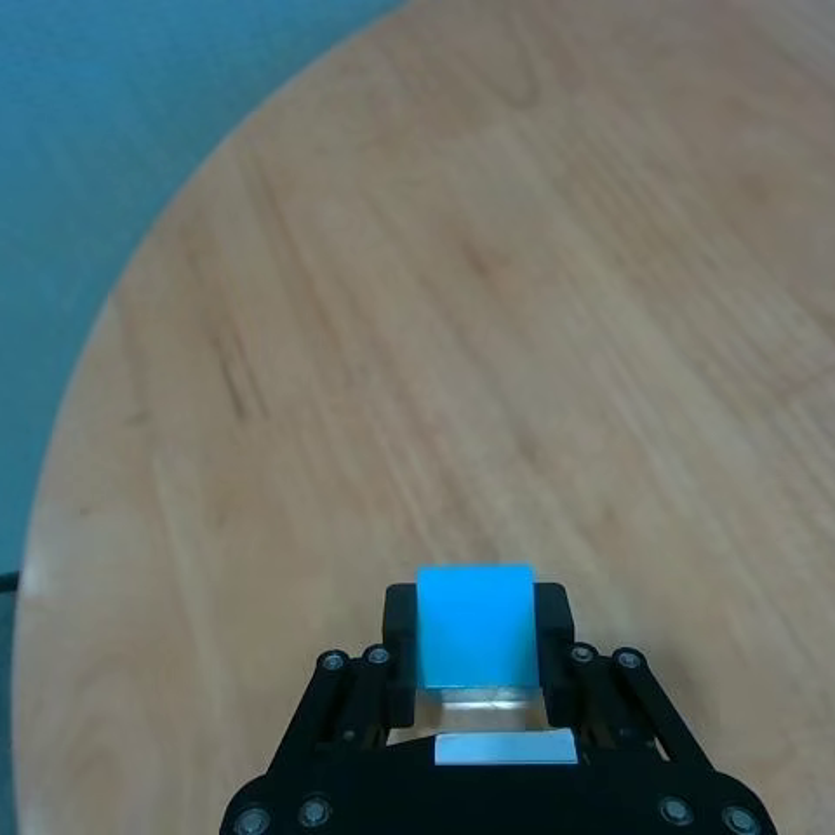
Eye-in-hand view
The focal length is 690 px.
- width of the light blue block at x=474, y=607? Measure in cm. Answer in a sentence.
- In reality, the light blue block at x=474, y=607 is 2.8 cm wide.
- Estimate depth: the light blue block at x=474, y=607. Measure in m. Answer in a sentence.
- The camera is separated from the light blue block at x=474, y=607 by 0.167 m.
